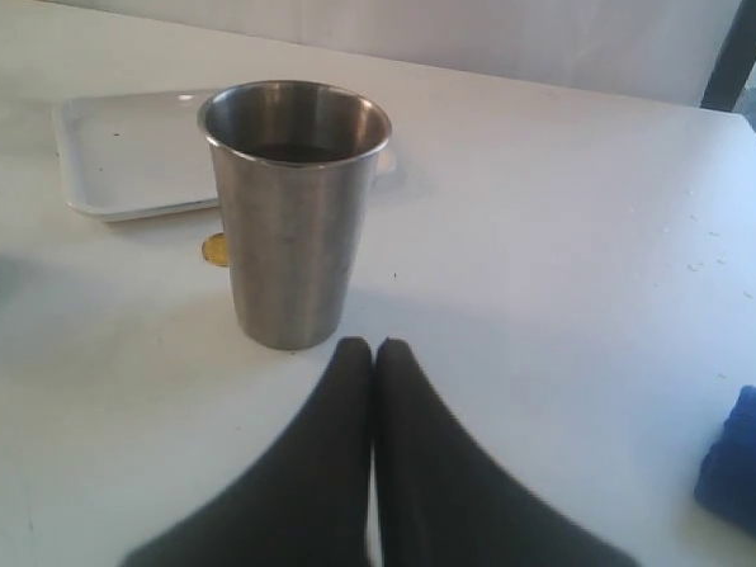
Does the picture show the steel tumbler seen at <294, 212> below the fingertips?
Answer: No.
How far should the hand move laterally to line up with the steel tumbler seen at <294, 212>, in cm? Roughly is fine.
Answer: Approximately 3 cm left.
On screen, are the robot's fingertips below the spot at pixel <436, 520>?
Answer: No.
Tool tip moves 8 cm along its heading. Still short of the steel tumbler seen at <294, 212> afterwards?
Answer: yes
